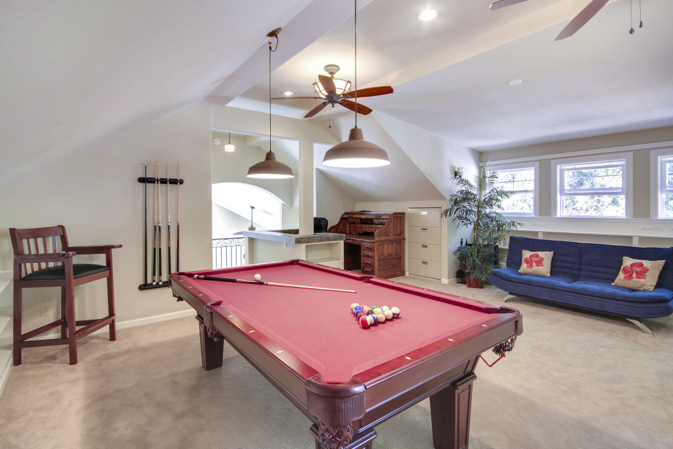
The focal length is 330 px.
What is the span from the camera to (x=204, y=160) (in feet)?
13.1

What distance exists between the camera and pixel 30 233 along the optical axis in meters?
2.85

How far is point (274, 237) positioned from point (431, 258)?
2.81 meters

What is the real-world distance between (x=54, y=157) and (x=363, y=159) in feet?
8.34

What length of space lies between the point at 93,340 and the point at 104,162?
5.78 ft

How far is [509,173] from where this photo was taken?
6113 mm

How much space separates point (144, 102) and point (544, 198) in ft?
19.2

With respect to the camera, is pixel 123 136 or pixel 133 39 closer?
pixel 133 39

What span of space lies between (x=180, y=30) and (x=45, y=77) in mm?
561

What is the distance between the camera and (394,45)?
111 inches

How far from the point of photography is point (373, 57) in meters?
3.06

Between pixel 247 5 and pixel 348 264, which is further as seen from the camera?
pixel 348 264

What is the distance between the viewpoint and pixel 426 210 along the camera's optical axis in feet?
19.4

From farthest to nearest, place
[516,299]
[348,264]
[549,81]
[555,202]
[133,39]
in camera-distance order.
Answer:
1. [348,264]
2. [555,202]
3. [516,299]
4. [549,81]
5. [133,39]

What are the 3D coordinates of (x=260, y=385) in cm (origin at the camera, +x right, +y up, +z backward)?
(-55, -117, -242)

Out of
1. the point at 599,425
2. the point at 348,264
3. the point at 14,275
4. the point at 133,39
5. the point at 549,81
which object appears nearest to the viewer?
the point at 133,39

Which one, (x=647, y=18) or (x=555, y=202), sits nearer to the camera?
(x=647, y=18)

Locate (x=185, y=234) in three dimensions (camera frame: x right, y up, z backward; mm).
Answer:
(-1758, -115, -3889)

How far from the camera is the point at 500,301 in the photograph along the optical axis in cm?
449

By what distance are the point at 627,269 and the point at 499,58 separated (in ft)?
9.26

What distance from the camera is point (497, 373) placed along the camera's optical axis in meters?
2.60

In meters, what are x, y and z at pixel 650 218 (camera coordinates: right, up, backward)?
(4.31, 0.08, -4.58)

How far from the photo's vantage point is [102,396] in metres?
2.26
